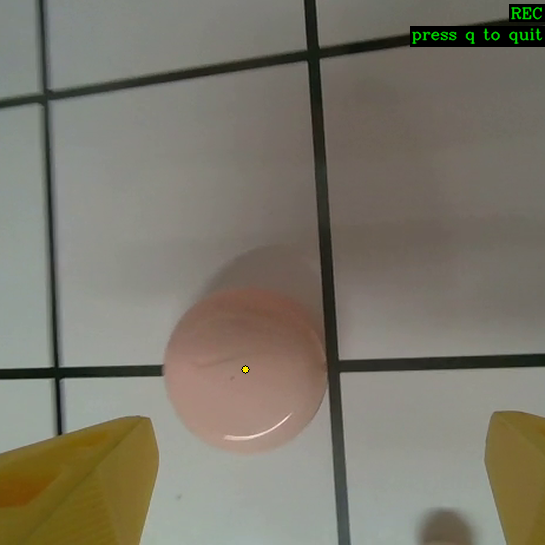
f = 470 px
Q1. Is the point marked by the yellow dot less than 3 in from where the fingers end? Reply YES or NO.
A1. YES.

